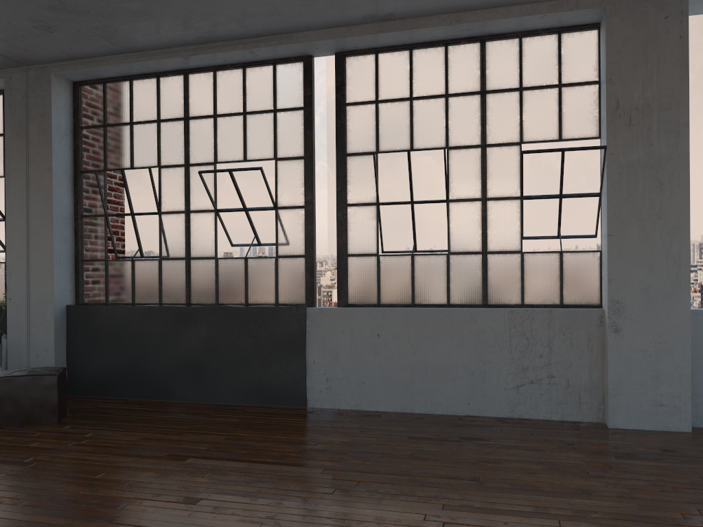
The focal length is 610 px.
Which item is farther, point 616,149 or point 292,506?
point 616,149

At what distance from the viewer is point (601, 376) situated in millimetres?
4764

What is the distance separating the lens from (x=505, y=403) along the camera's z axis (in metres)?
4.96

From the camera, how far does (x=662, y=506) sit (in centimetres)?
302

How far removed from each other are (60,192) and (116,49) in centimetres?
150

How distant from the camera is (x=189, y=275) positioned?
586 cm

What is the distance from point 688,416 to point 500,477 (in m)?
1.88

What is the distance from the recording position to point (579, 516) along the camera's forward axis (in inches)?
115

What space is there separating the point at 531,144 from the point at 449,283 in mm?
22947

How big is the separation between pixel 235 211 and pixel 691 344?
13.1ft

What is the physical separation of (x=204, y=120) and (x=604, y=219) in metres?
3.70

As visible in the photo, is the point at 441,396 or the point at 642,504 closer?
the point at 642,504

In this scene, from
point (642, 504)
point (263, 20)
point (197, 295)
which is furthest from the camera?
point (197, 295)

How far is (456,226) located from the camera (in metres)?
5.20

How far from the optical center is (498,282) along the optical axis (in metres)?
5.11

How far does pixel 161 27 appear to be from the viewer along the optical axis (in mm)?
5087

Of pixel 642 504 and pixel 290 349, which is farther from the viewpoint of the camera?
pixel 290 349

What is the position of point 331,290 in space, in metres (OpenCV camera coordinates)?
(-1.09, 0.56, 33.82)

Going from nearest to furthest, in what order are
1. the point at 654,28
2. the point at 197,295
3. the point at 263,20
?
the point at 654,28, the point at 263,20, the point at 197,295

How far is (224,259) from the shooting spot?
228 inches

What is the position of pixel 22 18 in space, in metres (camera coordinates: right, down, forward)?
(-2.65, -2.11, 4.90)

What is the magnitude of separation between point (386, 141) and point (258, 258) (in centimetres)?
158

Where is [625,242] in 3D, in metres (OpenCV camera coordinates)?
(2.04, -0.28, 4.54)
